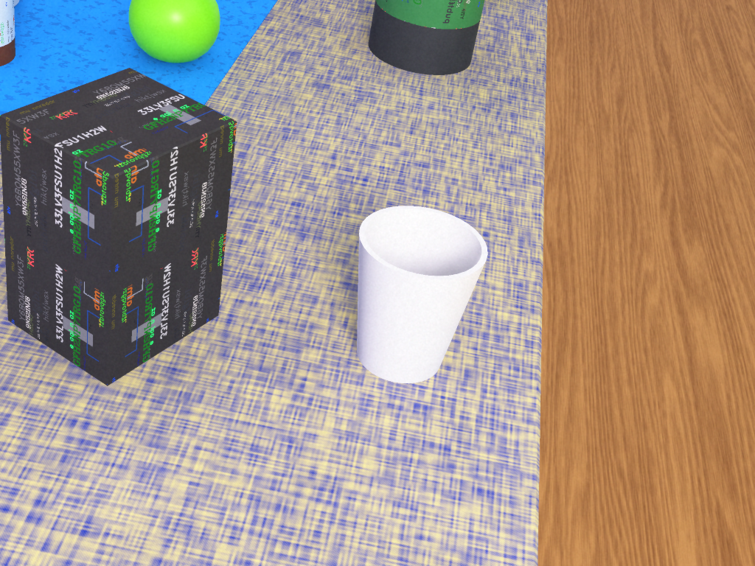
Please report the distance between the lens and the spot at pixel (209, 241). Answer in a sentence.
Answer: That's 56.8 centimeters.
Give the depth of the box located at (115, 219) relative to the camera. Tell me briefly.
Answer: Close to 49.5 centimeters.
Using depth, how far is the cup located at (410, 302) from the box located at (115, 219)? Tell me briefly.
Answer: Around 14.7 centimeters.
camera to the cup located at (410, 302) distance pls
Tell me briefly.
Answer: 54.8 centimeters or so.
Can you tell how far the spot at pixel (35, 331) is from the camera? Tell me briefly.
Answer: Somewhere near 56.6 centimeters.
